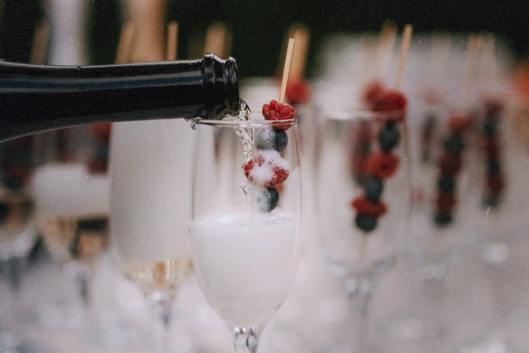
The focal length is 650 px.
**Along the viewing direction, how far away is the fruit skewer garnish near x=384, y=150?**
Roughly 39.1 cm from the viewpoint.

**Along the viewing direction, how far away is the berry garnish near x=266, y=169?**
Roughly 31.5 cm from the viewpoint.

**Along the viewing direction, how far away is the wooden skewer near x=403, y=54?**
Roughly 40.4 cm from the viewpoint.

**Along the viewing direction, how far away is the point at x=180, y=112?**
Roughly 32.5 cm from the viewpoint.

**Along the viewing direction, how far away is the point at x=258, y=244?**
Roughly 31.7 cm from the viewpoint.

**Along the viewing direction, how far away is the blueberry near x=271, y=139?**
Roughly 31.5 cm from the viewpoint.

